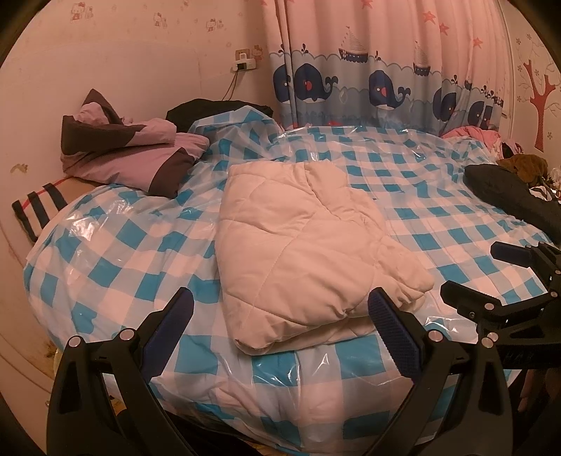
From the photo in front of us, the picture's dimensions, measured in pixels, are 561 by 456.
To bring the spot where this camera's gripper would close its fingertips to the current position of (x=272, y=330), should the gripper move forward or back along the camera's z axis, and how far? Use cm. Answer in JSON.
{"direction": "forward", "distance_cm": 6.1}

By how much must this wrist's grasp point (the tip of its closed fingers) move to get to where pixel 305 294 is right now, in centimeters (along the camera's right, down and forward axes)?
(2.7, 2.7, 6.8)

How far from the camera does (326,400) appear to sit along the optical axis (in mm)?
181

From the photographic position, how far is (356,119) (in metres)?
1.081

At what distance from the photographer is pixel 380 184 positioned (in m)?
0.650

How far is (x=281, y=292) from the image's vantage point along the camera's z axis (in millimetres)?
202

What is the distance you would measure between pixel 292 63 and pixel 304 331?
1.207m

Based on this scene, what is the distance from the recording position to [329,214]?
0.290m

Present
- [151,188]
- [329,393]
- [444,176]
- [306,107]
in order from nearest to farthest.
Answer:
[329,393]
[151,188]
[444,176]
[306,107]

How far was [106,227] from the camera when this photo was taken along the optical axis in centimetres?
35.5

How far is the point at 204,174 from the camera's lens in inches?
25.46

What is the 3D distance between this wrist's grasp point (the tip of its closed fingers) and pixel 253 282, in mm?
90

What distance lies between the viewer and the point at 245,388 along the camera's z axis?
196mm

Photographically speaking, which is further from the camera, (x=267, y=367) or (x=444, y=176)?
(x=444, y=176)

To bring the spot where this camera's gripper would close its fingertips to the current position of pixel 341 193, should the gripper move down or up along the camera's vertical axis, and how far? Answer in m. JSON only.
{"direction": "up", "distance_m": 0.091}

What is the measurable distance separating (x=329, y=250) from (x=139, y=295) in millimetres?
307

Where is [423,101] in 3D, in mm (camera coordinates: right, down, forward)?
(860, -752, 901)

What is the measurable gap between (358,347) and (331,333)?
4.6 centimetres

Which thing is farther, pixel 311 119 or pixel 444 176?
pixel 311 119

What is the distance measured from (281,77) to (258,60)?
283 mm

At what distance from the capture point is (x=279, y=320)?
192mm

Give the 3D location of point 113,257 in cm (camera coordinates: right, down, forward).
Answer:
(-32.2, 5.6, 33.2)

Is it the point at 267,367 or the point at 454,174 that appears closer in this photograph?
the point at 267,367

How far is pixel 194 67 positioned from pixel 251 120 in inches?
30.22

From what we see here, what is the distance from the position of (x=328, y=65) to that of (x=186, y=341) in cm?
128.7

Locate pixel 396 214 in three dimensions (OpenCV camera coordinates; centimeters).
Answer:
(30.1, -3.8, 49.4)

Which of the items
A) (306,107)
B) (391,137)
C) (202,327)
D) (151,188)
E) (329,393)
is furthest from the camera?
(306,107)
